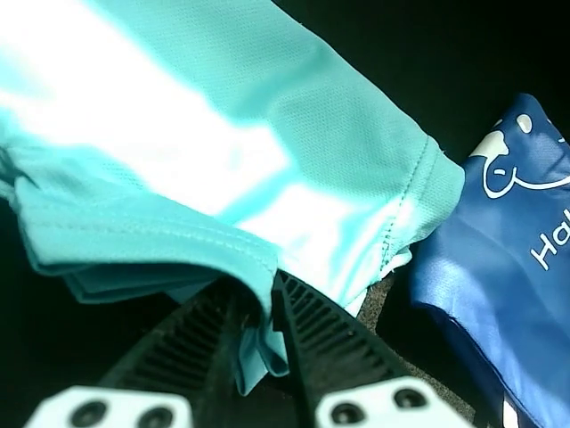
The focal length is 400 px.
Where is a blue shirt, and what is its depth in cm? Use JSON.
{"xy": [508, 259], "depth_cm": 21.3}
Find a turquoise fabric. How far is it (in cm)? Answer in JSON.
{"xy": [178, 135], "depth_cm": 16.6}
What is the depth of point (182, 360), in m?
0.088
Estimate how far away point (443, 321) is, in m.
0.192
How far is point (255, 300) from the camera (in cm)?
12.1
